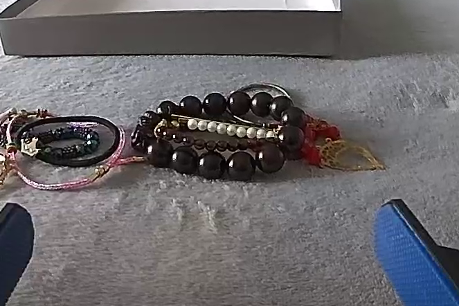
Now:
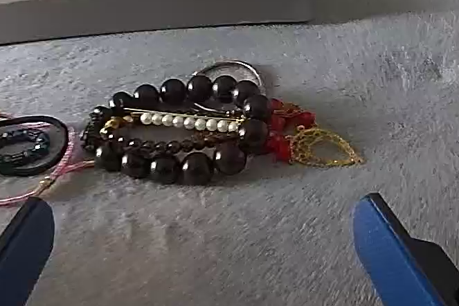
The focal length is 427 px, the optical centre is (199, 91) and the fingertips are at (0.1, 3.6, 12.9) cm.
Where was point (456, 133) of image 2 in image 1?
out of view
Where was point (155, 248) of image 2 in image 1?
[205, 229]
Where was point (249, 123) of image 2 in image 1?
[288, 130]
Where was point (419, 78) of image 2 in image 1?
[429, 106]
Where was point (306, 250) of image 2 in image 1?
[338, 233]
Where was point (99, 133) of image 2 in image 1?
[152, 131]
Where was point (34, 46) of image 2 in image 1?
[76, 59]
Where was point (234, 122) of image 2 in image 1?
[271, 131]
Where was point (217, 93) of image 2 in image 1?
[255, 107]
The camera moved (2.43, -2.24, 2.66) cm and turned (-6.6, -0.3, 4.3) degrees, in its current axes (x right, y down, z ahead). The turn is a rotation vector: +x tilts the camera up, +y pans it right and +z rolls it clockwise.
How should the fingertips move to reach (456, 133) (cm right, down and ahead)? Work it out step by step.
In image 1: out of view, so can't triangulate
Depth ≈ 18.2 cm
Right of the camera ≈ 12.6 cm
Down from the camera ≈ 2.0 cm
Offset = (right, down, depth) - fingertips = (12.6, 2.0, 18.2) - (0.1, 3.6, 12.9) = (12.5, -1.6, 5.3) cm
Between the fingers? no
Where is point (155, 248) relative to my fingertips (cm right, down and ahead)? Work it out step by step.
In image 1: (205, 229)
Lens distortion: small
With the camera's turn undone = (205, 229) rotated by (6.6, 0.3, -4.3) degrees = (215, 176)
Parallax in y = 176 - 248 = -72 px
Pixels from centre = 176 - 91 = 85 px
Depth = (focal length · move down - pixels from centre · move ahead) / parallax = (427 · (-2.24) - 85 · 2.66) / (-72) = (-956.48 - 226.1) / (-72) = -1182.58 / (-72) = 16.4 cm
Right of the camera ≈ -1.8 cm
Down from the camera ≈ 6.3 cm
Offset = (right, down, depth) - fingertips = (-1.8, 6.3, 16.4) - (0.1, 3.6, 12.9) = (-1.9, 2.7, 3.5) cm
Between the fingers? no
